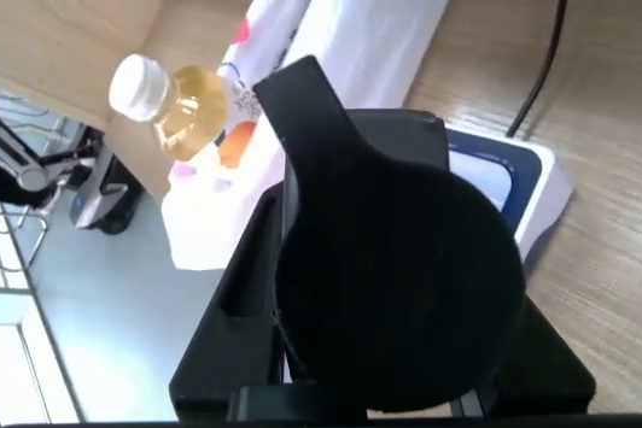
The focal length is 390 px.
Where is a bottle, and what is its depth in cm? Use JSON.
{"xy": [200, 110], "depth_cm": 26.0}
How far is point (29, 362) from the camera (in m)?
2.273
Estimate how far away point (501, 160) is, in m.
0.200
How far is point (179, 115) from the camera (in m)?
0.256
